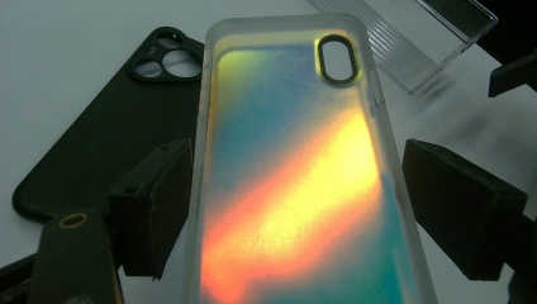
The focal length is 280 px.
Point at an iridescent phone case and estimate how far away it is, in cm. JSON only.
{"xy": [303, 237], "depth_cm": 7.7}
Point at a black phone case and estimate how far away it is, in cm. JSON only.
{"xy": [141, 114], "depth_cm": 17.6}
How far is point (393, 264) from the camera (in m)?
0.074
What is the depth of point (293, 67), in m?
0.104
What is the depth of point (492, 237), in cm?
6.8
